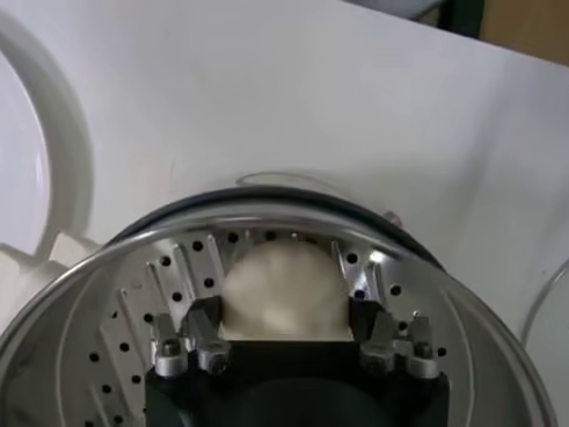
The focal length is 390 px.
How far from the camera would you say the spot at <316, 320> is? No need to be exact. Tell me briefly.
Depth: 221 millimetres.
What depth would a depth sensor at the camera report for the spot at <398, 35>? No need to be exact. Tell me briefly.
That's 352 millimetres.
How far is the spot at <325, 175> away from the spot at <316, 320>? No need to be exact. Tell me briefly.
Estimated: 184 millimetres.
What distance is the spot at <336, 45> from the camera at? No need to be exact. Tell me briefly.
Maybe 352 millimetres.
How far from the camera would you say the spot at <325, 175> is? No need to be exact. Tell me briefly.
376 millimetres from the camera.
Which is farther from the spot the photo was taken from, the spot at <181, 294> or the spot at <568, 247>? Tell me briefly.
Looks like the spot at <568, 247>.
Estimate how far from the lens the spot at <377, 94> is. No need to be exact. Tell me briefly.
362 millimetres, roughly.
